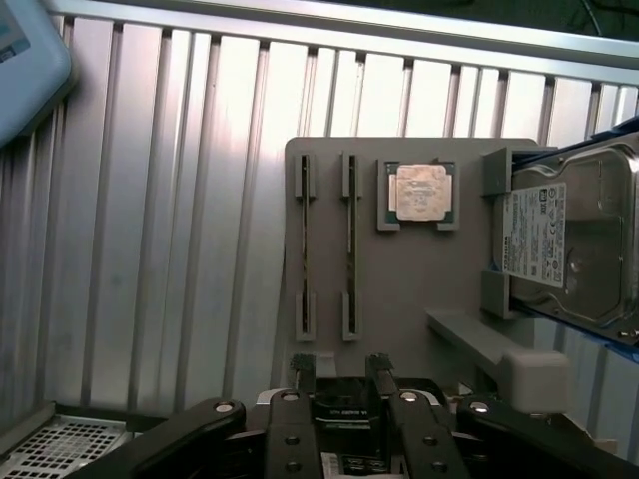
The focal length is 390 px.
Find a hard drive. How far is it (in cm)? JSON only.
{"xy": [566, 244], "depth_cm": 22.4}
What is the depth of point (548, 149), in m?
0.278
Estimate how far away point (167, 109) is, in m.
0.323
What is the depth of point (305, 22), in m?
0.323
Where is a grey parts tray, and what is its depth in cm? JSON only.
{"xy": [409, 268], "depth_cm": 32.1}
